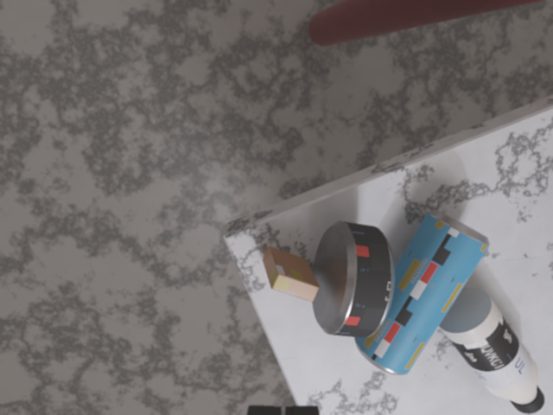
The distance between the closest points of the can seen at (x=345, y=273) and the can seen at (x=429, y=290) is 0.7 inches.
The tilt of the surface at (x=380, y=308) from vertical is 89 deg.
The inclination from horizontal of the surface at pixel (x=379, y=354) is 38 deg.
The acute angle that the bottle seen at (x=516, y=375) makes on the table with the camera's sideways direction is 52 deg.
